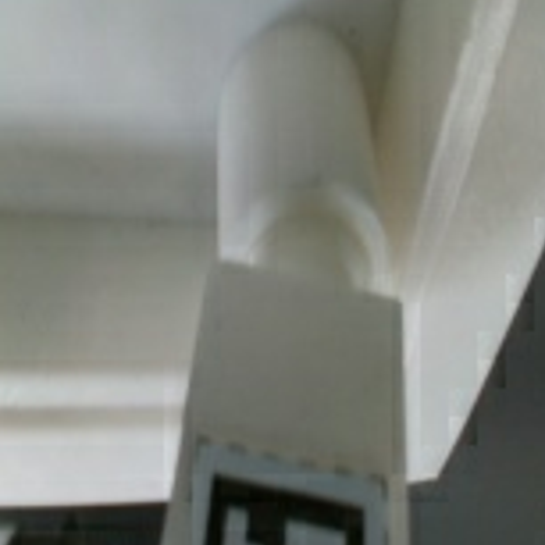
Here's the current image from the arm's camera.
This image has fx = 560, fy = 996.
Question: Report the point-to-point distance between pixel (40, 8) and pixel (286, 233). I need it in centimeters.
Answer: around 5.5 cm

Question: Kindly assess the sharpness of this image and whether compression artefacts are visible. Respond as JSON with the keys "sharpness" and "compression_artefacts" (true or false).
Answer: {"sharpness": "soft and blurry", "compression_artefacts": true}

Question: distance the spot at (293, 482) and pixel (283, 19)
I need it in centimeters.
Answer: around 6.0 cm

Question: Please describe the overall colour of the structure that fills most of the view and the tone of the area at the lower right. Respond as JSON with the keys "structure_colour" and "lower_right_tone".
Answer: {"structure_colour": "white or off-white", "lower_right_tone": "dark grey"}

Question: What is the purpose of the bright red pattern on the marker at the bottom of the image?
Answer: The pattern is black and white, not red.

